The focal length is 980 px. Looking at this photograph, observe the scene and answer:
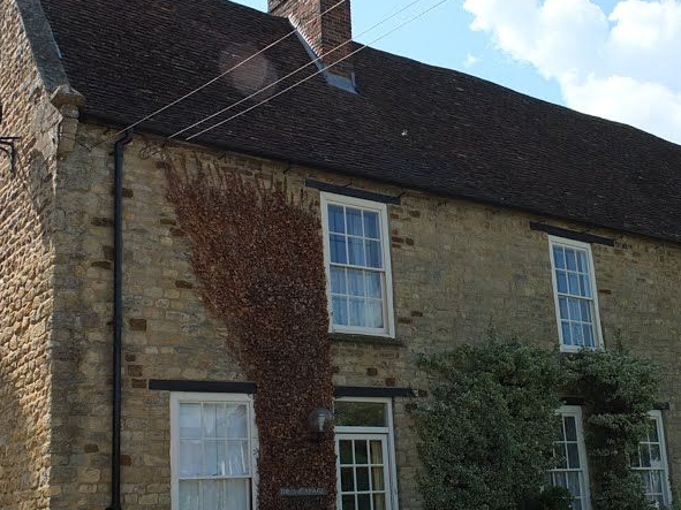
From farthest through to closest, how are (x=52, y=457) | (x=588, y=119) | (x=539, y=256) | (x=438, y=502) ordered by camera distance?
(x=588, y=119) → (x=539, y=256) → (x=438, y=502) → (x=52, y=457)

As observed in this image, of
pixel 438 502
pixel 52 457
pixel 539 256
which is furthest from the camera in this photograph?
pixel 539 256

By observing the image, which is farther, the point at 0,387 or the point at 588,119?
the point at 588,119

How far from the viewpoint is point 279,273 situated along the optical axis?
43.0 ft

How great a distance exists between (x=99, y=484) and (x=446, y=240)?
639 cm

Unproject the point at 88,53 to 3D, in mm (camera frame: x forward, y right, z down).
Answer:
(13800, -3423, -2752)

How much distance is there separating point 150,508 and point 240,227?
12.3ft

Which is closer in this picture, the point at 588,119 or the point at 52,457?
the point at 52,457

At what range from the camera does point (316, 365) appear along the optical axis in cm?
1294

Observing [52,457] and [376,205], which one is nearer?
[52,457]

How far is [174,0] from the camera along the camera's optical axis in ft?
55.3

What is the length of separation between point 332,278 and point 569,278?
4843 mm

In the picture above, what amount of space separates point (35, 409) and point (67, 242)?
6.45 feet

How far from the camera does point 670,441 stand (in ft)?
54.0

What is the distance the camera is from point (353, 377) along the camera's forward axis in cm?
1323

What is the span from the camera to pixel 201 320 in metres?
12.4

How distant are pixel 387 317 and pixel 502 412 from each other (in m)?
2.18

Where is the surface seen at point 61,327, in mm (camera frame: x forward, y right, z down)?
(11410, -3141, 827)

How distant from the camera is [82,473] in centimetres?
1101

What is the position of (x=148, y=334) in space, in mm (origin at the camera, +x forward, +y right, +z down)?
(11870, -2274, 949)

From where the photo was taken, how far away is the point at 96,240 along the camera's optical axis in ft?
39.2

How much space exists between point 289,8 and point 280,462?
9272 mm

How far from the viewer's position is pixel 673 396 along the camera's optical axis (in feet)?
55.2
